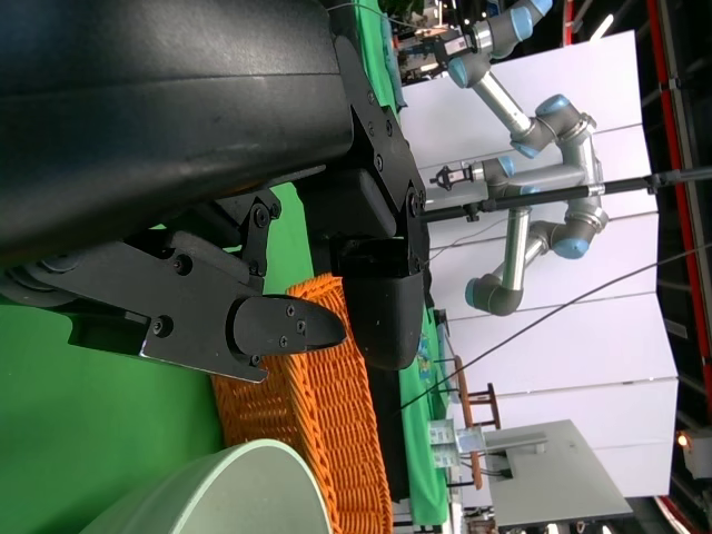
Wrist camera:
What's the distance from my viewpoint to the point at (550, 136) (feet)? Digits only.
5.5

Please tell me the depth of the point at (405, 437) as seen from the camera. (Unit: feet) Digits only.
3.1

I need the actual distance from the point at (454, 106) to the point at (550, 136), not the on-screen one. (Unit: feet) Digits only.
1.7

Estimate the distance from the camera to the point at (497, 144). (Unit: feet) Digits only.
6.7

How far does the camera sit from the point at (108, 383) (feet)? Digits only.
0.8

